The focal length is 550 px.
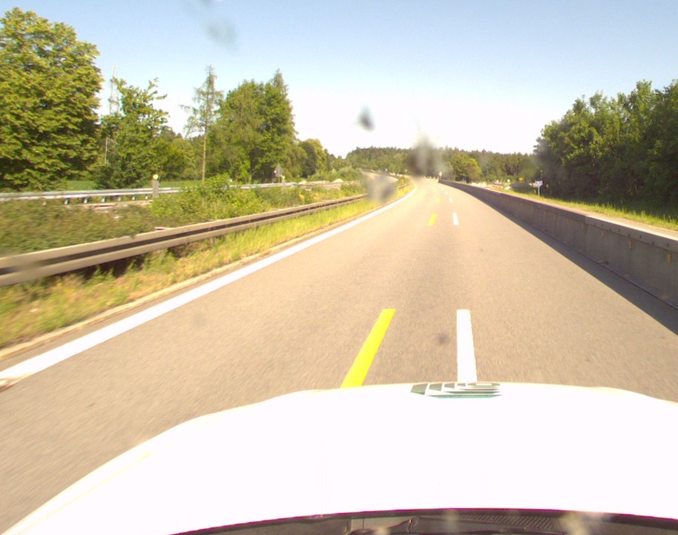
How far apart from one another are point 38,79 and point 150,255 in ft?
75.3

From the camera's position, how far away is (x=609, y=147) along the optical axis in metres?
35.8

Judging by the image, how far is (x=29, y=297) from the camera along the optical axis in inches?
275

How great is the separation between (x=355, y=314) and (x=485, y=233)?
8981 mm

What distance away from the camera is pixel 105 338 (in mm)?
6136

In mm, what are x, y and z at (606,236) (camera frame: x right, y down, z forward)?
(4597, -480, 8801)

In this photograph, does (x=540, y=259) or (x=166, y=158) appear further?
(x=166, y=158)

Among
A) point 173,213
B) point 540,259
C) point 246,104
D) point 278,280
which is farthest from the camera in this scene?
point 246,104

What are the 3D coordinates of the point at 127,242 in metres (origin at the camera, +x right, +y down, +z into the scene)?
(-2.86, -0.41, 8.46)

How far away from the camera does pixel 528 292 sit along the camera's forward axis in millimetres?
7032

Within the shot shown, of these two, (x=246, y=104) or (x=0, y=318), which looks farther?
(x=246, y=104)

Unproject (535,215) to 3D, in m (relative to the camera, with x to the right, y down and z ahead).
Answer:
(6.26, -1.56, 16.56)

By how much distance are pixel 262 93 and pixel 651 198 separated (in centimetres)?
4312

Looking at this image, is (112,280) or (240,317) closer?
(240,317)

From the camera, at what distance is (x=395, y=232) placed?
15702 millimetres

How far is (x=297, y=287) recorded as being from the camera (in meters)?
8.25

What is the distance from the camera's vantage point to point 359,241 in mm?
13815

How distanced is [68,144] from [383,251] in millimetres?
23524

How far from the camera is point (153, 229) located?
9378mm

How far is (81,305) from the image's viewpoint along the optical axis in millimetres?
7163

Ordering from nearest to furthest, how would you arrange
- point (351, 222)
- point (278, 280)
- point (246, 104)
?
1. point (278, 280)
2. point (351, 222)
3. point (246, 104)

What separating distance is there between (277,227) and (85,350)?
7.58 metres

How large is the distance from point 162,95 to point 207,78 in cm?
1291
